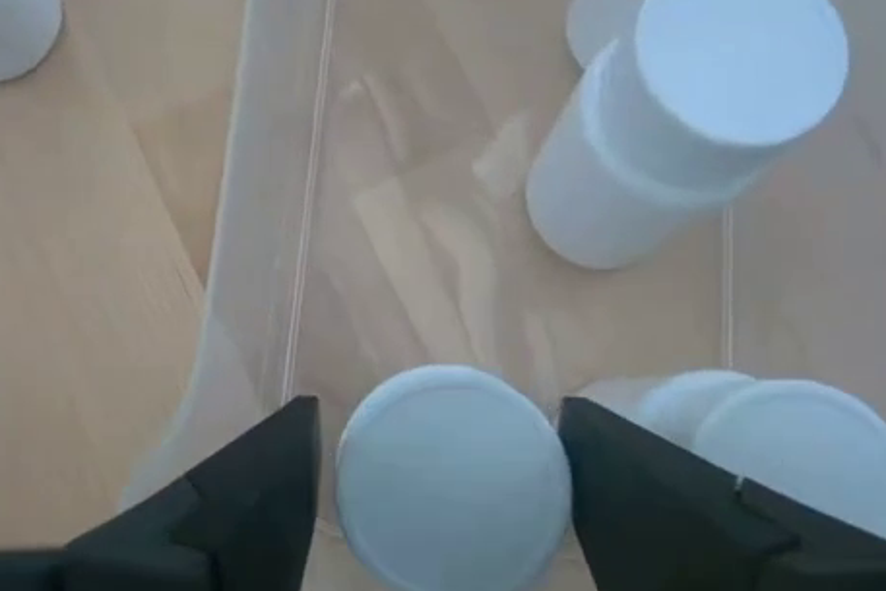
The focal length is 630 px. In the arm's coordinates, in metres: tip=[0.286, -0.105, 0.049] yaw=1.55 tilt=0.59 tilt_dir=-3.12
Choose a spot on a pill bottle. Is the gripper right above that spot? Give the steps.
Pill bottle: pixel (450, 483)
Spot straight below the gripper: (436, 447)
Error right in the picture ≈ 0.001 m
Error up in the picture ≈ -0.006 m
Picture right, in the arm's axes = (cos(yaw), sin(yaw)) = (cos(1.55), sin(1.55)) = (0.021, 1.000)
Picture up, in the arm's axes = (-sin(yaw), cos(yaw)) = (-1.000, 0.021)
Move = error right × picture right + error up × picture up = 0.001 × (0.021, 1.000) + (-0.006) × (-1.000, 0.021) = (0.006, 0.001) m
New position = tip + move = (0.286, -0.105) + (0.006, 0.001) = (0.292, -0.104) m
Distance to move = √(0.006² + 0.001²) = 0.006 m
Lined up (within 0.02 m)? 0.006 < 0.02, so yes
